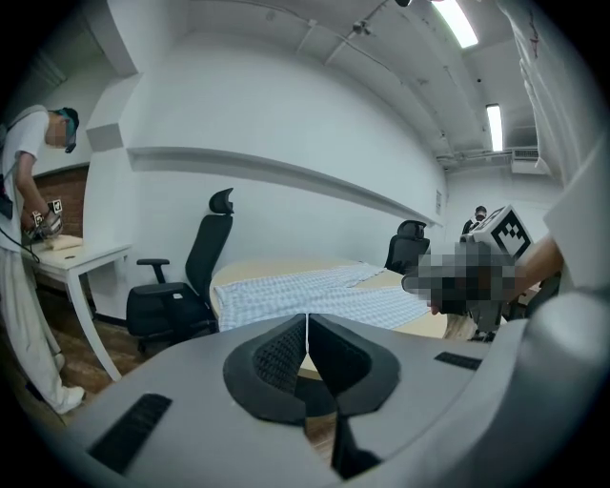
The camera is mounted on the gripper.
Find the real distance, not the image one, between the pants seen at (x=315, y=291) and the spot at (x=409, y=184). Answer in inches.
98.6 in
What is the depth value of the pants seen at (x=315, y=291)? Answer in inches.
18.2 in
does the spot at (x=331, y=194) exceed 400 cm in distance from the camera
nope
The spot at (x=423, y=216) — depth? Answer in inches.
93.4 in
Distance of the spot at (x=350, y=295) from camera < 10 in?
nope
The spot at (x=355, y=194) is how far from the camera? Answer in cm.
164.8 cm
